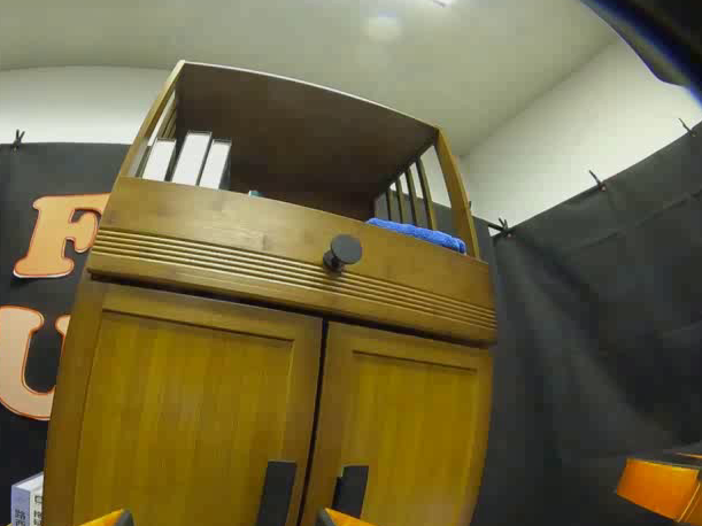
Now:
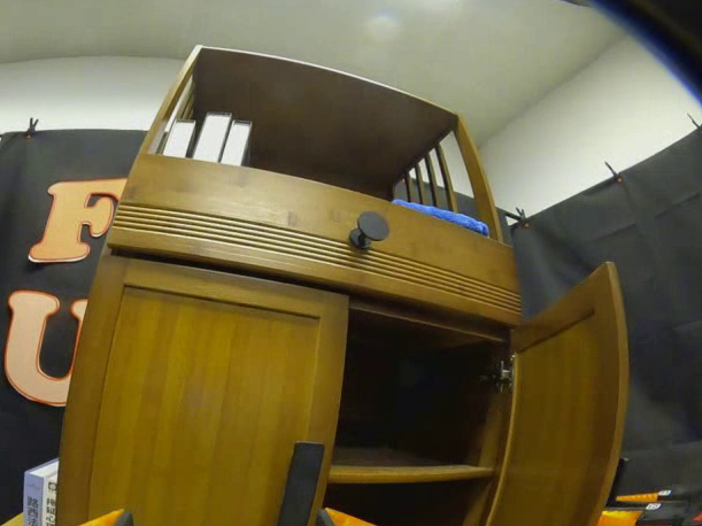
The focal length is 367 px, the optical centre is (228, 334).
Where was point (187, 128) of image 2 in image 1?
[168, 147]
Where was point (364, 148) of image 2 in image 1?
[345, 163]
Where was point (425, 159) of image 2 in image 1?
[406, 172]
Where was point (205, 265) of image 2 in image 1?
[181, 290]
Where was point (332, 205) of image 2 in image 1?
[308, 227]
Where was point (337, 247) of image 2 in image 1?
[311, 270]
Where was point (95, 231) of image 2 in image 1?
[79, 247]
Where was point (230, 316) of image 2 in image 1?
[205, 339]
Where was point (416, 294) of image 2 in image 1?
[389, 314]
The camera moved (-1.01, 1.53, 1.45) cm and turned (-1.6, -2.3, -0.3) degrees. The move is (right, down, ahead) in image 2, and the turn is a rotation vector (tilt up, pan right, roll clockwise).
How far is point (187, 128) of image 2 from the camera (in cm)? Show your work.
In image 1: (168, 147)
Lens distortion: too large to triangulate
Depth by eye ≈ 53.0 cm
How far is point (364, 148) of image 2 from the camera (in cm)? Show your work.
In image 1: (345, 163)
Lens distortion: too large to triangulate
Depth by eye ≈ 73.9 cm
